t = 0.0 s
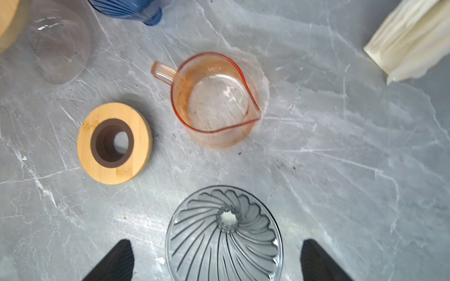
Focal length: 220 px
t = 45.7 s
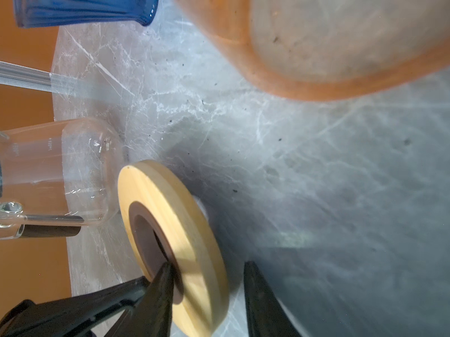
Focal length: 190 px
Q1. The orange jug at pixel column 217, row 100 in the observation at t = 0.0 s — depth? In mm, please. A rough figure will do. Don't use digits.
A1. two hundred ninety-four millimetres

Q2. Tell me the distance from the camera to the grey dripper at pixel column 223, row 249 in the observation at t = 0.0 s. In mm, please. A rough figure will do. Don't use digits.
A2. two hundred eighty-five millimetres

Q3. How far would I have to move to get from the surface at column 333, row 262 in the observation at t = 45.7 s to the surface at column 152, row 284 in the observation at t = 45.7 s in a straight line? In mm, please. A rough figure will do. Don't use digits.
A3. seventy-two millimetres

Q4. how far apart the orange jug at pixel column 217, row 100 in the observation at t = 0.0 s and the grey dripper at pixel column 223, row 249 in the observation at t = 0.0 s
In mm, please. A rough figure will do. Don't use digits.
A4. one hundred eighty-two millimetres

